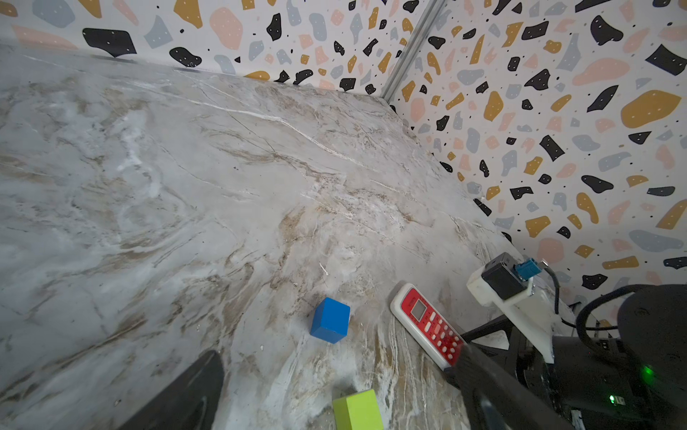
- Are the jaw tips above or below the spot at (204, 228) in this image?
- Below
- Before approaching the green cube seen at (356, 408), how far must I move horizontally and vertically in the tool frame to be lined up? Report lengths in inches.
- Right 0.7 inches, down 5.4 inches
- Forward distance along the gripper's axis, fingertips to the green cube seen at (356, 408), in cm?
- 5.9 centimetres
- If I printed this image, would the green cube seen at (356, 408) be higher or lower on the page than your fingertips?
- Lower
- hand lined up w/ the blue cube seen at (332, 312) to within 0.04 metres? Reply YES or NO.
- NO
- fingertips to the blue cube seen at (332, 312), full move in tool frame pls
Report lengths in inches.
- Left 0.1 inches, down 3.8 inches, forward 4.9 inches
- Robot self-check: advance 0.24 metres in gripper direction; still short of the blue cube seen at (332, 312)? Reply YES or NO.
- NO
